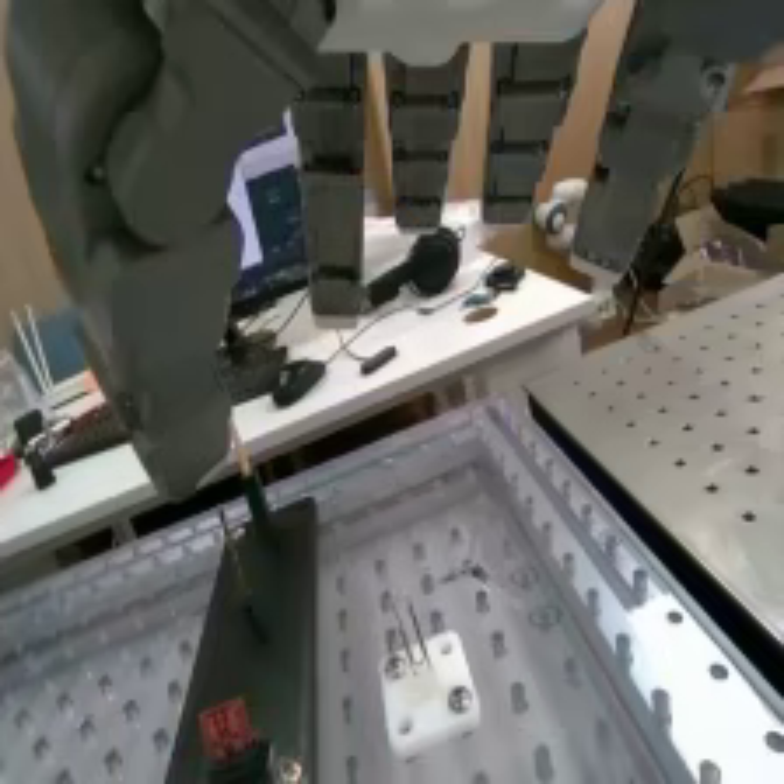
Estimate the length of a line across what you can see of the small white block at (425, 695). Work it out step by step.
Real span ≈ 4.0 cm
Opposite edges: (385, 713), (472, 676)
Span in the image = sqrt((472 - 385)^2 + (713 - 676)^2) = 95 px
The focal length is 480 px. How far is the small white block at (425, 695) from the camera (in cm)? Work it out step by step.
Distance = focal length * real span / span in the image = 480 * 4.0 / 95 = 20.2 cm
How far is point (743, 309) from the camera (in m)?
0.424
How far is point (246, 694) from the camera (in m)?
0.239
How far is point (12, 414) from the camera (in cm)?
103.0
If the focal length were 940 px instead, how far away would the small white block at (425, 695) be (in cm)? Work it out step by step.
Distance = focal length * real span / span in the image = 940 * 4.0 / 95 = 39.6 cm
